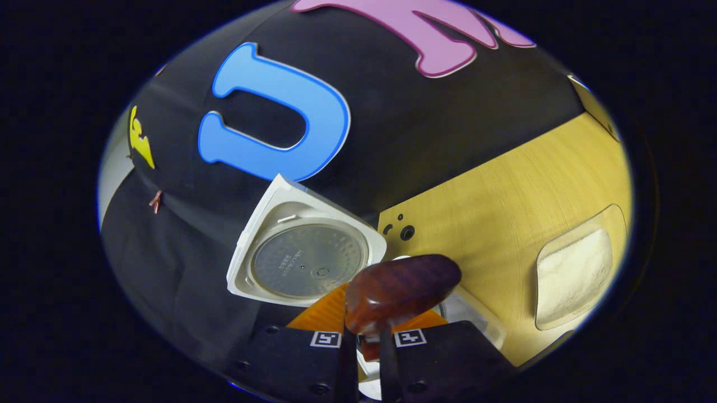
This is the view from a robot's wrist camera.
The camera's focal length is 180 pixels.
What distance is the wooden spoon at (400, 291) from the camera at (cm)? 6.0
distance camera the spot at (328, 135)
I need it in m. 0.278
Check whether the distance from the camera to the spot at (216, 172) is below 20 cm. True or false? false
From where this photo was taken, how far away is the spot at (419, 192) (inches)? 20.2
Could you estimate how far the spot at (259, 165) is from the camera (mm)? 302
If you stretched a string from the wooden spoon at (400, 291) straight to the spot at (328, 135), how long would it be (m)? 0.285
